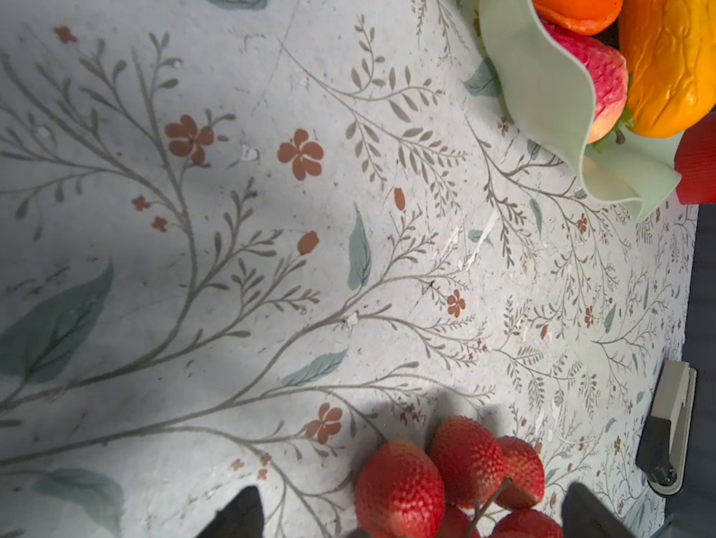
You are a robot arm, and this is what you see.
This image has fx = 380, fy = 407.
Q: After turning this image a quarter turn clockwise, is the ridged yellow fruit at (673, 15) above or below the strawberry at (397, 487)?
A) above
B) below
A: B
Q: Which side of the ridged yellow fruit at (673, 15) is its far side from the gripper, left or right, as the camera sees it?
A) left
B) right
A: B
